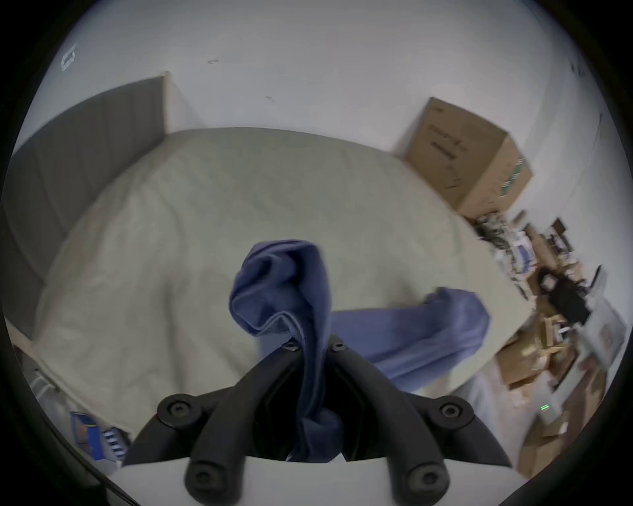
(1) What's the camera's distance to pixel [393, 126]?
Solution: 93.1 centimeters
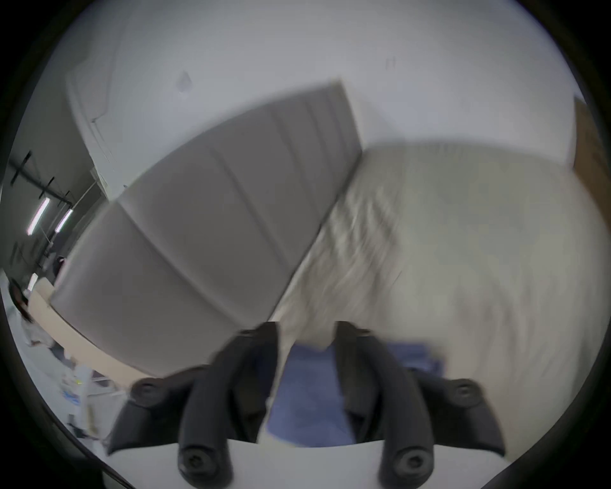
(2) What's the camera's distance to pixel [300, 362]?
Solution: 26.8 centimeters
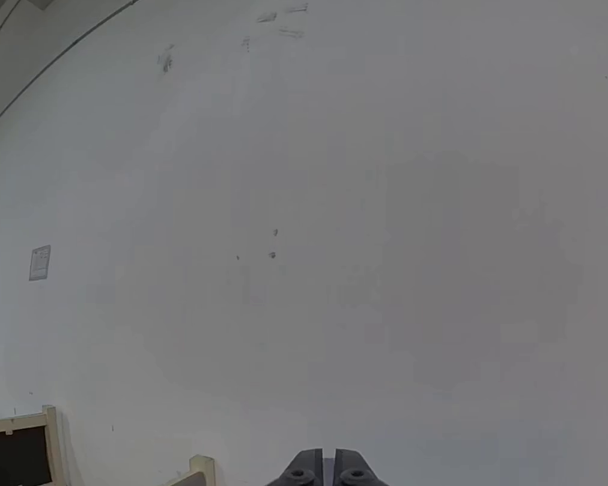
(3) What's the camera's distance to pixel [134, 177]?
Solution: 117.5 centimeters
